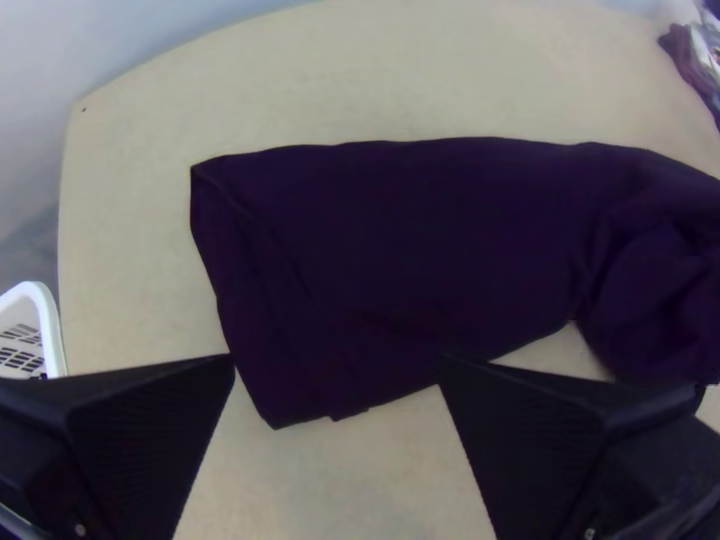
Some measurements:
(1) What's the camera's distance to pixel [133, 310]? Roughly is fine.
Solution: I'd estimate 23 cm.
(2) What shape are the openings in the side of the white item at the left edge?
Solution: They are small and roughly rectangular.
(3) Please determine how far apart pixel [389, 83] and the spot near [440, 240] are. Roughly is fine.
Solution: About 17 cm, straight-line.
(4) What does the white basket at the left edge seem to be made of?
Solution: It seems to be made of plastic.
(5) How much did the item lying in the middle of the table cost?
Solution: The photo can't tell you what it cost.
